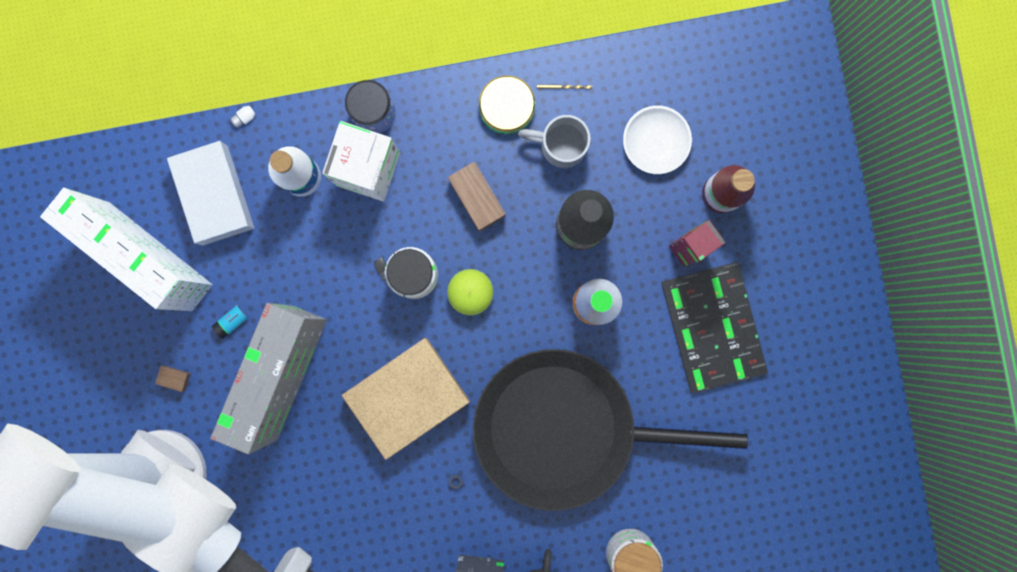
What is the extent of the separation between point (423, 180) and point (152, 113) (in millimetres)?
899

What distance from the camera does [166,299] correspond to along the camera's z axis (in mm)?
2243

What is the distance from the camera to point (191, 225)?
95.29 inches

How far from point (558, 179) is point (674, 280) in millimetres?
234

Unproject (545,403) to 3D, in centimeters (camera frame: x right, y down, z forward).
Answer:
(5.6, 17.7, 248.0)

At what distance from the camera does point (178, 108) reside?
10.414 ft

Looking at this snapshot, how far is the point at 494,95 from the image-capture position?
246.0cm

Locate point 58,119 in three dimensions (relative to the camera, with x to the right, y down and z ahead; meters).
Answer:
(-0.869, -0.321, 3.173)

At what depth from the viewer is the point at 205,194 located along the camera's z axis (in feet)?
7.945

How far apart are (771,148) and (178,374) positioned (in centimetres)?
95.5

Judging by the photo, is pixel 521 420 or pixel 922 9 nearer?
pixel 922 9

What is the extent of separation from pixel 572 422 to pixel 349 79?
39.63 inches

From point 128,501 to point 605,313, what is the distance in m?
0.717

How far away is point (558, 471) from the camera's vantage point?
2477 mm

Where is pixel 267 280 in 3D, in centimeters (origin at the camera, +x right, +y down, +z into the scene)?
(-36.5, -0.8, 248.7)

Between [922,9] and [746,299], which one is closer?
[922,9]

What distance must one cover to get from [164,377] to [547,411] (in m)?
0.576

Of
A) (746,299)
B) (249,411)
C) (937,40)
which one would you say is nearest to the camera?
(937,40)

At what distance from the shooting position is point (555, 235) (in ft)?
8.170

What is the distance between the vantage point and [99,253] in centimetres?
222.7

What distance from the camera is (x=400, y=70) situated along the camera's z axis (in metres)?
3.177

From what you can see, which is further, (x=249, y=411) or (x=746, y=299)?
(x=746, y=299)

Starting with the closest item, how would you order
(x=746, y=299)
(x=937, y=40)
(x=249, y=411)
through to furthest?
(x=937, y=40), (x=249, y=411), (x=746, y=299)
